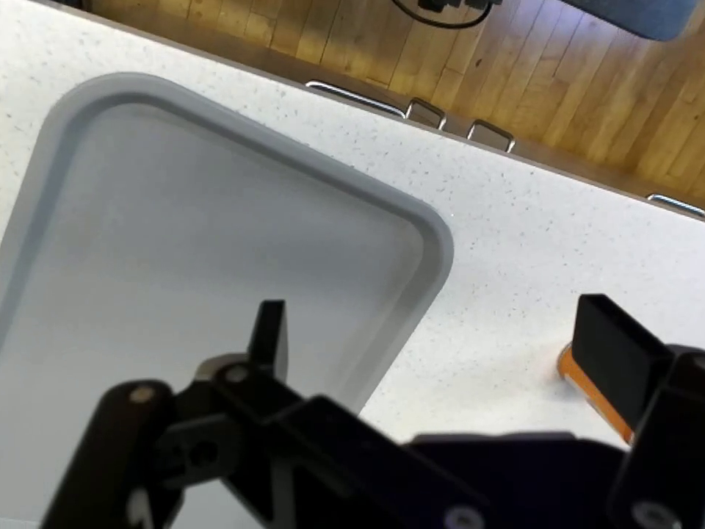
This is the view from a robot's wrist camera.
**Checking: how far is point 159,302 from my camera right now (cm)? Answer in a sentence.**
Measured from the camera, point 159,302 is 38.6 cm away.

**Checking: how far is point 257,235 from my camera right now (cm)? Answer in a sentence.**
Measured from the camera, point 257,235 is 38.4 cm away.

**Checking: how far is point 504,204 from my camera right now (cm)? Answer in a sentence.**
Measured from the camera, point 504,204 is 43.4 cm away.

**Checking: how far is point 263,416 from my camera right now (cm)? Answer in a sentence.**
Measured from the camera, point 263,416 is 9.8 cm away.

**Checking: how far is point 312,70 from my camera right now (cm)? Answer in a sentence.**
Measured from the camera, point 312,70 is 114.0 cm away.

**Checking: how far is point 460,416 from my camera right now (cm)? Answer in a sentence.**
Measured from the camera, point 460,416 is 54.1 cm away.

